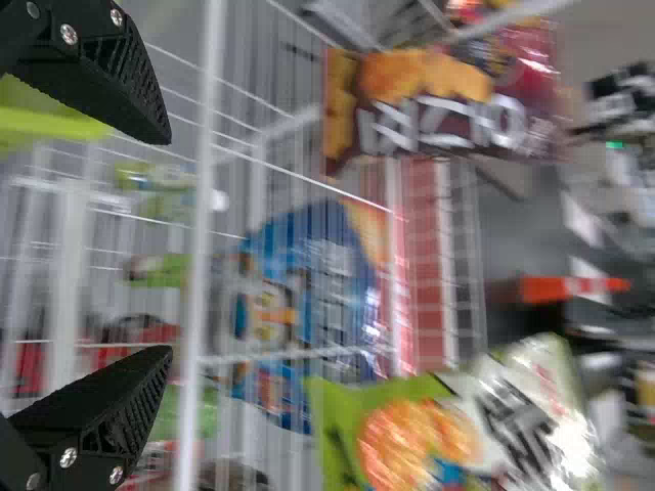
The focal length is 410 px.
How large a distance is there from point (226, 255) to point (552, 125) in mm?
387

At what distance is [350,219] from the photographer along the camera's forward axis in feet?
1.50

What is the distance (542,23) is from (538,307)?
11.053 ft

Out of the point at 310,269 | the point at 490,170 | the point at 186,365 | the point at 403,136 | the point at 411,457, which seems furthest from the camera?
the point at 490,170

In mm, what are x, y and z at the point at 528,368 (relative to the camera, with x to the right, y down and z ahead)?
(172, 110, 350)

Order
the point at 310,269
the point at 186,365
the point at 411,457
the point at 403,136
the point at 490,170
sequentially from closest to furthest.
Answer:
the point at 186,365 → the point at 411,457 → the point at 403,136 → the point at 310,269 → the point at 490,170

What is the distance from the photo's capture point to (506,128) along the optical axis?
1.227 ft

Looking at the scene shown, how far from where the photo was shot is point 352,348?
0.44m

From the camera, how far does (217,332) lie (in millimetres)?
486

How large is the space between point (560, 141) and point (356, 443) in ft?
1.09

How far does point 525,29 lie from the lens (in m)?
0.39

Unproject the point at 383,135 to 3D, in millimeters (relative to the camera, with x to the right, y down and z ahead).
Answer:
(48, -100, 375)

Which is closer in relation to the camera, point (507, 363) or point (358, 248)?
point (507, 363)

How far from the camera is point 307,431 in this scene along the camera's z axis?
0.43 metres

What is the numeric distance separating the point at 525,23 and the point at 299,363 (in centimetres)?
41.9

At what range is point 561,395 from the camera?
0.34 metres

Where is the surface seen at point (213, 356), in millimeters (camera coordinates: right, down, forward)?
(-142, 136, 482)

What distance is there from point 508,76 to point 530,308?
3372mm

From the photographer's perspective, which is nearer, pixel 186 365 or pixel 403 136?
pixel 186 365

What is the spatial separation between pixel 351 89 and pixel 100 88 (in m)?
0.30

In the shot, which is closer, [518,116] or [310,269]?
[518,116]

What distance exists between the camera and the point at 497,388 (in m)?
0.34

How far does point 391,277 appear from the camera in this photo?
46.2 cm
